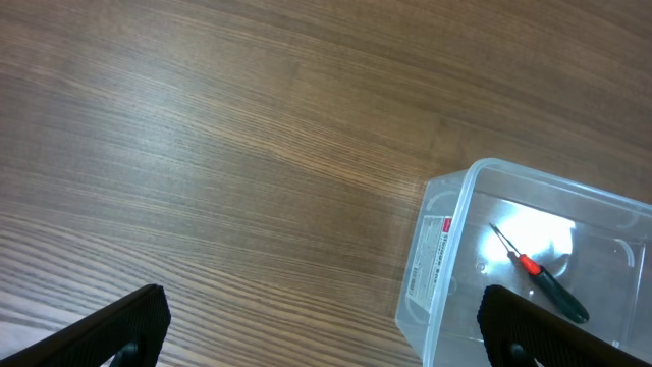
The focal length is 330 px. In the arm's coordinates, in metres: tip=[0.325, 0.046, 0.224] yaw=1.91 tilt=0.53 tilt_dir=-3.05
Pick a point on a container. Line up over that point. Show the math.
Container: at (581, 227)
Spot straight below the gripper: (290, 231)
Gap right in the image ~ 0.337 m
Gap up in the image ~ 0.002 m
Image right, in the arm's axes = (cos(yaw), sin(yaw)) = (cos(1.91), sin(1.91)) = (-0.333, 0.943)
Image up, in the arm's axes = (-sin(yaw), cos(yaw)) = (-0.943, -0.333)
Move = gap right * image right + gap up * image up = 0.337 * (-0.333, 0.943) + 0.002 * (-0.943, -0.333) = (-0.114, 0.317) m
Target = tip + move = (0.325, 0.046) + (-0.114, 0.317) = (0.211, 0.363) m
Distance to move = sqrt((-0.114)**2 + 0.317**2) = 0.337 m
Lined up already (within 0.02 m)? 0.337 >= 0.02, so no
